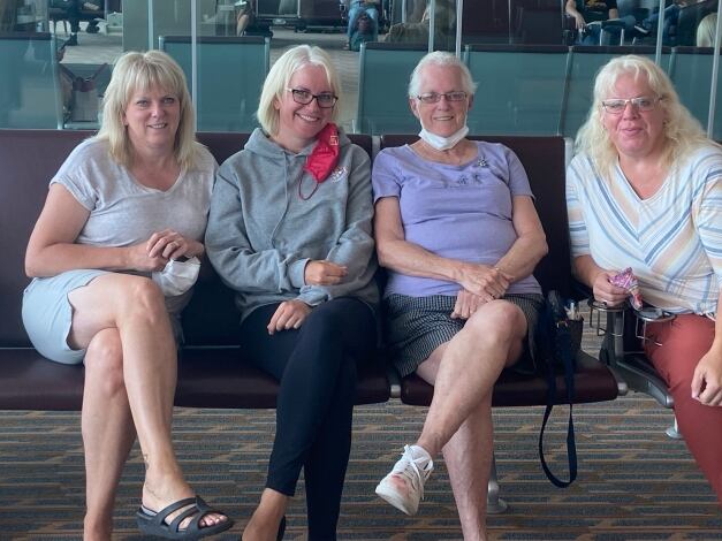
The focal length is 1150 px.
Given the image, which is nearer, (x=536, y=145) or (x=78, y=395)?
(x=78, y=395)

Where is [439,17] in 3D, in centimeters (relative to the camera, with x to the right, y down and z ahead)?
(48, -156, 710)

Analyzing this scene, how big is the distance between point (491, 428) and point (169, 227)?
3.31 ft

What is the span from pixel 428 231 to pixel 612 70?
2.16 ft

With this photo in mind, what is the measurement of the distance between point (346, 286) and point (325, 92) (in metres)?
0.54

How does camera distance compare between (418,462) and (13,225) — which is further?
(13,225)

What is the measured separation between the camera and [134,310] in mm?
2782

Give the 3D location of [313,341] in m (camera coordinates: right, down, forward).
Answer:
(-0.11, 0.17, 2.74)

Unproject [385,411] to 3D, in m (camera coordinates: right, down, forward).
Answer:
(0.08, 0.50, 4.03)

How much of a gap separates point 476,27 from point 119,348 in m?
4.86

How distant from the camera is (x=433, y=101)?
325 cm

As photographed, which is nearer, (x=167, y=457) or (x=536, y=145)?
(x=167, y=457)

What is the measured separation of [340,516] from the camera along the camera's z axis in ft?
10.5

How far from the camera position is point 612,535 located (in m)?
3.09

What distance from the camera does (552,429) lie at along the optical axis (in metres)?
3.85

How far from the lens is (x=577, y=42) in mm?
7102

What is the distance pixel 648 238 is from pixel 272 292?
3.31ft

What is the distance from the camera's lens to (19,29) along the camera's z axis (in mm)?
6950

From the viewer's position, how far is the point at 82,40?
6.92 meters

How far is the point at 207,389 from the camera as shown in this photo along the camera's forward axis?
280 centimetres

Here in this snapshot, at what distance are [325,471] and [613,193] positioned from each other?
1.10m
